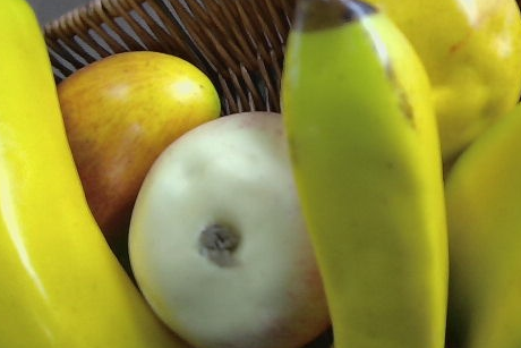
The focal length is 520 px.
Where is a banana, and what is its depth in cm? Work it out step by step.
Location: (358, 110)
Endpoints: (301, 201), (440, 175)
Apparent size = sqrt((440 - 301)**2 + (201 - 175)**2) = 141 px
Actual size ~ 2.8 cm
Depth = focal length * actual size / apparent size = 520 * 2.8 / 141 = 10.3 cm
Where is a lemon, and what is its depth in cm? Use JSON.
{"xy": [453, 8], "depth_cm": 14.3}
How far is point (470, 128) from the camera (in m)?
0.147
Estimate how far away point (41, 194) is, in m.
0.145
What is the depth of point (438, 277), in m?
0.106
